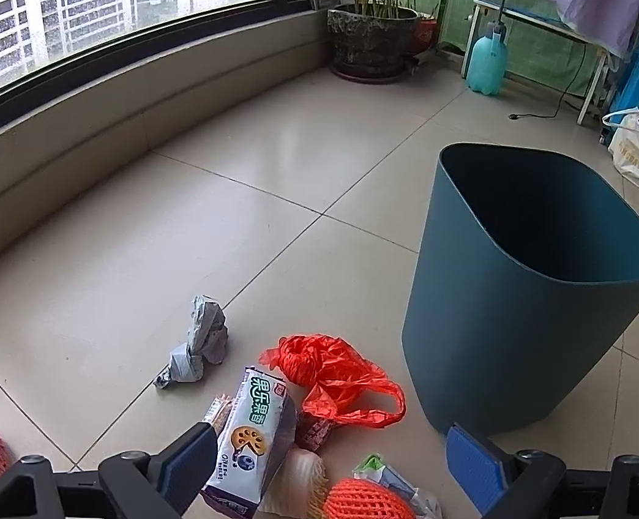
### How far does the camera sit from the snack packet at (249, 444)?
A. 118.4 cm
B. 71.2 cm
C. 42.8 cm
C. 42.8 cm

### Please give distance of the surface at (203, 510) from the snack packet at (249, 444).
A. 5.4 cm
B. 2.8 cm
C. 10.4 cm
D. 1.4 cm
C. 10.4 cm

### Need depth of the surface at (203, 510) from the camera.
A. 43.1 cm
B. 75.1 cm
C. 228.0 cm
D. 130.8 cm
A. 43.1 cm

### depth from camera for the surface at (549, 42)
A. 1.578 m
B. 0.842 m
A. 1.578 m

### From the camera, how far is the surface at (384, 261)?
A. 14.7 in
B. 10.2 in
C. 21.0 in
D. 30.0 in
D. 30.0 in

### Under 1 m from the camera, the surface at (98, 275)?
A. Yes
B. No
A. Yes

